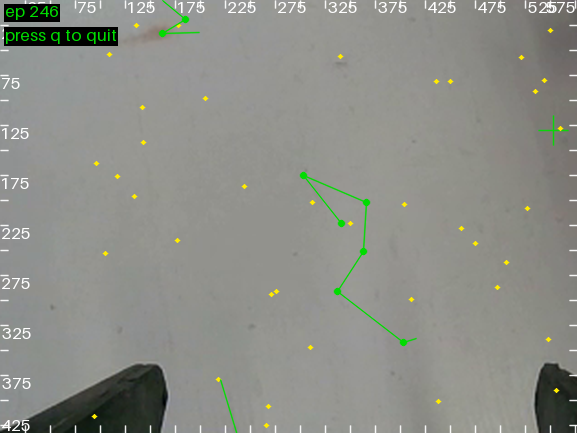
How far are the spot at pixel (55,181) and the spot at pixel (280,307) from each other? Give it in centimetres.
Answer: 13.9 centimeters
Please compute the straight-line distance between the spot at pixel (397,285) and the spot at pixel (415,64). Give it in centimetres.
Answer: 11.8 centimeters
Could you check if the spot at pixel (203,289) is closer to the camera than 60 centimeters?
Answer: yes
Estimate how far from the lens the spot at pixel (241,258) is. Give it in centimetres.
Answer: 36.1 centimeters
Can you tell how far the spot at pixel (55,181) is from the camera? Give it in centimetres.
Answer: 39.5 centimeters
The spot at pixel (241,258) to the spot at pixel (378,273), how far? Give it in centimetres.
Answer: 6.9 centimeters
